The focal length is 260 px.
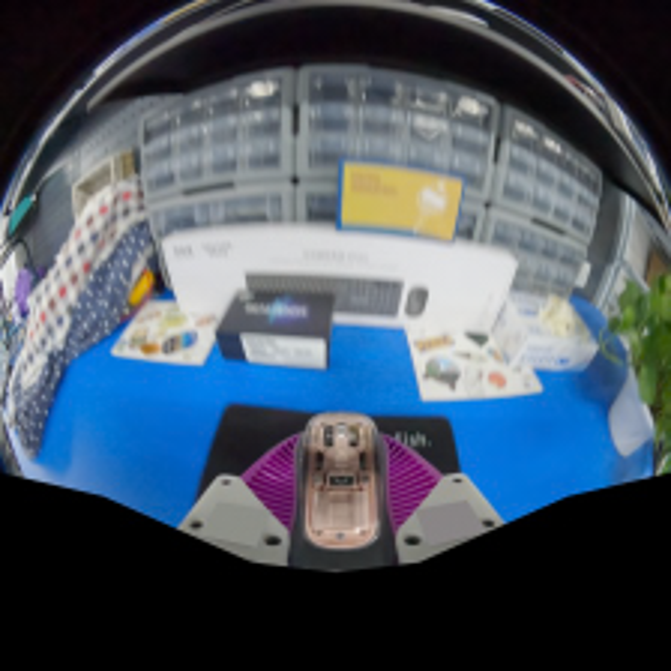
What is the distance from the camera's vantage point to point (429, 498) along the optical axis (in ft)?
0.265

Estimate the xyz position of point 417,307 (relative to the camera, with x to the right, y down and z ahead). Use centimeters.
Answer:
(11.9, -4.0, 36.8)

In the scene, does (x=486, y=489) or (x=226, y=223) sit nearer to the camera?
(x=486, y=489)

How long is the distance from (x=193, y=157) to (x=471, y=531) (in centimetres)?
49.2

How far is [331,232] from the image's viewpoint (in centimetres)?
31.3

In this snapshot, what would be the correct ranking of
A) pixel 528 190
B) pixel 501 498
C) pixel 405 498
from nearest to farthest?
pixel 405 498, pixel 501 498, pixel 528 190

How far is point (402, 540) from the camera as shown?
6.1 centimetres

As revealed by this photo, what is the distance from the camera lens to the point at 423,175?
249 mm

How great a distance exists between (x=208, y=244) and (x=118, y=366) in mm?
251

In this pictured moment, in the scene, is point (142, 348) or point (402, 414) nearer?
point (402, 414)

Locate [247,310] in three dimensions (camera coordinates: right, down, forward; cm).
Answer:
(-11.7, -3.2, 33.2)

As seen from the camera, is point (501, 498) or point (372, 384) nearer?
point (501, 498)

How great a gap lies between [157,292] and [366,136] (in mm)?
493

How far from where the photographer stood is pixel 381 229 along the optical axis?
0.298 metres

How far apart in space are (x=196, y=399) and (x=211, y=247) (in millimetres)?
209

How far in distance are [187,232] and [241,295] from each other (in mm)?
151

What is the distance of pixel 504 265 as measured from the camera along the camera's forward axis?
30.7cm

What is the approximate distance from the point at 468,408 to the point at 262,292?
12.56 inches

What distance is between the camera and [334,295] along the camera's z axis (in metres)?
0.361

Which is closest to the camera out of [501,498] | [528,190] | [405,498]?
[405,498]

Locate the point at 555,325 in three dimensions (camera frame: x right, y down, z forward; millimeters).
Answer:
(342, -15, 298)

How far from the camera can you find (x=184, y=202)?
1.110ft

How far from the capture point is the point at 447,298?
353 millimetres
